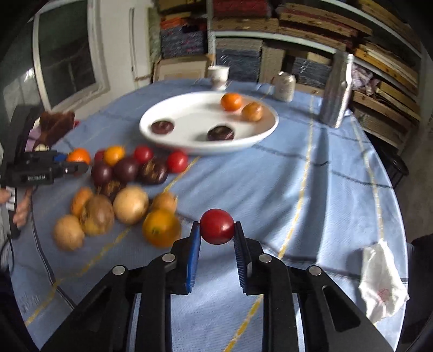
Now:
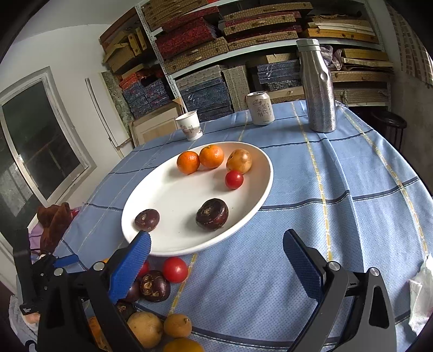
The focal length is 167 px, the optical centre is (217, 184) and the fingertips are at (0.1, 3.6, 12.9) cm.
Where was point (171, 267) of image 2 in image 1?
[175, 158]
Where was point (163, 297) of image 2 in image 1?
[159, 181]
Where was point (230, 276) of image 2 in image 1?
[220, 180]
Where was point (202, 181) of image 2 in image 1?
[216, 116]
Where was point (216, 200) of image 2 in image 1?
[227, 125]
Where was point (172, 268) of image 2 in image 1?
[175, 159]
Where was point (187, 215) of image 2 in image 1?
[198, 133]
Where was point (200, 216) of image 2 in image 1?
[211, 133]
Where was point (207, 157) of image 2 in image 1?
[227, 101]
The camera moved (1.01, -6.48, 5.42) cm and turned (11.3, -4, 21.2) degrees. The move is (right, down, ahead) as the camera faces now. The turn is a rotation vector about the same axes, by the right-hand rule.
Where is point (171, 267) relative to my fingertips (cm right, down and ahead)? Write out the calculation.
Match in image 1: (175, 158)
Lens distortion: too large to triangulate
Depth by eye: about 15.9 cm
Right of the camera: about -4.9 cm
Down from the camera: about 8.9 cm
Offset = (right, down, depth) - fingertips = (-4.9, 8.9, 15.9) - (0.1, 3.6, 12.9) = (-5.0, 5.3, 3.0) cm
If I closed now, would that point be between the fingertips? no
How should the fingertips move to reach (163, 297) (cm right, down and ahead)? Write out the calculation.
Match in image 1: (159, 181)
Lens distortion: too large to triangulate
Depth by eye: about 14.3 cm
Right of the camera: about -5.8 cm
Down from the camera: about 12.1 cm
Offset = (right, down, depth) - fingertips = (-5.8, 12.1, 14.3) - (0.1, 3.6, 12.9) = (-5.9, 8.5, 1.4) cm
If I closed now, would that point be between the fingertips? no
